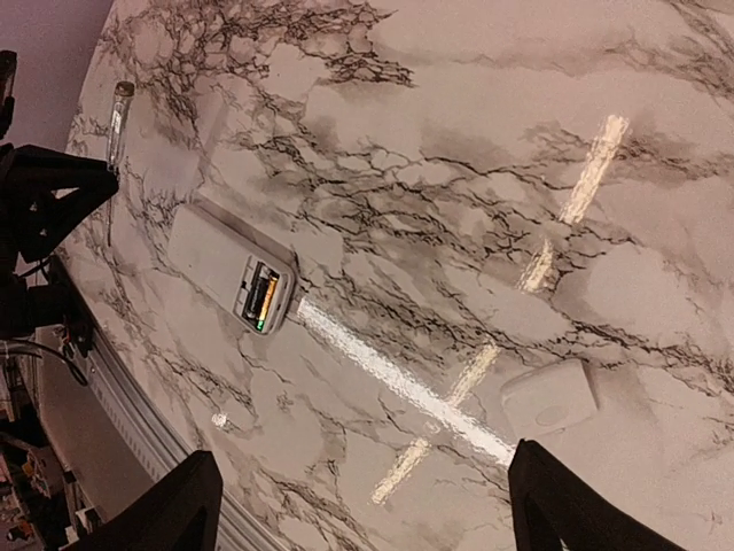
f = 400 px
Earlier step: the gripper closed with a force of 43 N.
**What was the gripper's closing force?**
The gripper closed with a force of 43 N.

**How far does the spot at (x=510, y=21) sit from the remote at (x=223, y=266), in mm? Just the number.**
252

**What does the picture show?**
A robot workspace with a marble-patterned surface holding a pale device and a small white piece, with black gripper parts at the edges.

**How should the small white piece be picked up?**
Gently, by its edges

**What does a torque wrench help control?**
How tightly a fastener is turned

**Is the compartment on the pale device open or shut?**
The compartment is open.

